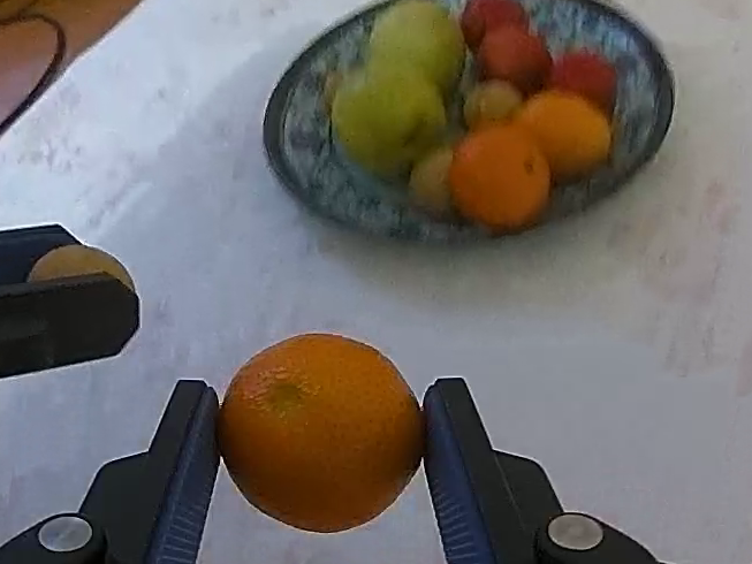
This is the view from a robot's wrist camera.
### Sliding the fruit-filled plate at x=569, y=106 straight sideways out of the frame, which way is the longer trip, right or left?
left

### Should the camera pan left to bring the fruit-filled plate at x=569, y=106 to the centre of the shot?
no

